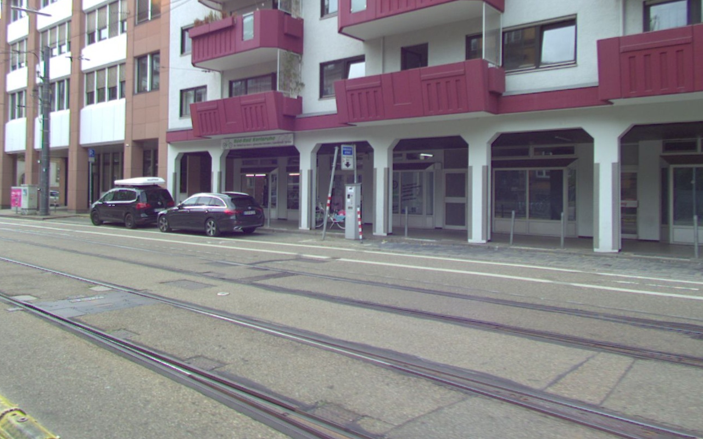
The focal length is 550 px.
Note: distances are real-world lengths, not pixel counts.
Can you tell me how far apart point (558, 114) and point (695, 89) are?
3.00 meters

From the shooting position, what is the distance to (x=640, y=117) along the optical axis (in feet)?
43.0

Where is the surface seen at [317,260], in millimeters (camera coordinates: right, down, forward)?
(-743, 865, 11954)

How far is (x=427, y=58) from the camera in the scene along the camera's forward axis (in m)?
16.1

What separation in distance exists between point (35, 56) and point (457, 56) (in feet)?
96.4

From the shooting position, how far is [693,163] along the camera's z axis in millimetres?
15686

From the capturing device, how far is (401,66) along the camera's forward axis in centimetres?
1687

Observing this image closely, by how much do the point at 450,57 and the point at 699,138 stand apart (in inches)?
279

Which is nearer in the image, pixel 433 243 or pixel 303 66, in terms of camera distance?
pixel 433 243

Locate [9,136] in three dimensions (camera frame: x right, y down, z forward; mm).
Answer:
(-23210, -5418, 34974)

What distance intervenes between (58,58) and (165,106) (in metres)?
12.4

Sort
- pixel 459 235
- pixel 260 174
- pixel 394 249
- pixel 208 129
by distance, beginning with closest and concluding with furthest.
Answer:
1. pixel 394 249
2. pixel 459 235
3. pixel 208 129
4. pixel 260 174

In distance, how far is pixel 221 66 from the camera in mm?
20857

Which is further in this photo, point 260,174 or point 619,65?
point 260,174

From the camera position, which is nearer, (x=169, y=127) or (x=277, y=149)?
(x=277, y=149)

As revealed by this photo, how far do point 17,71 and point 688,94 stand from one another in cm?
3829

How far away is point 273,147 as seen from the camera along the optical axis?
20.5 meters

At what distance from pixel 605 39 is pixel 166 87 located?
1852 cm

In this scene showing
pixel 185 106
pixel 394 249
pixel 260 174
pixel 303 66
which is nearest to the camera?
pixel 394 249

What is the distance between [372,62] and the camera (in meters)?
17.3

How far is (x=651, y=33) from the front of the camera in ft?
38.0

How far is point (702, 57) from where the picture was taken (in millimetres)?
11156

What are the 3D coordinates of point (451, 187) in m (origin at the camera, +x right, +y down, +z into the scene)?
(3.58, -1.14, 20.24)
